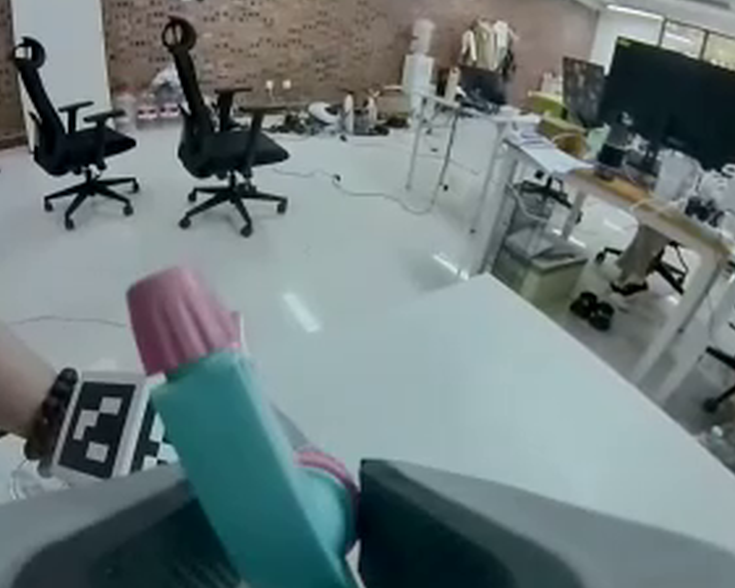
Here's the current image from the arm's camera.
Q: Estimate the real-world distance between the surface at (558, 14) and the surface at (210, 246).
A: 7.62 m
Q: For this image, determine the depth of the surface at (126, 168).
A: 2.66 m
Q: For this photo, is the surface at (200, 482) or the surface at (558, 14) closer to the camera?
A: the surface at (200, 482)
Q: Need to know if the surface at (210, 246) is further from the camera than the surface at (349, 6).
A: no
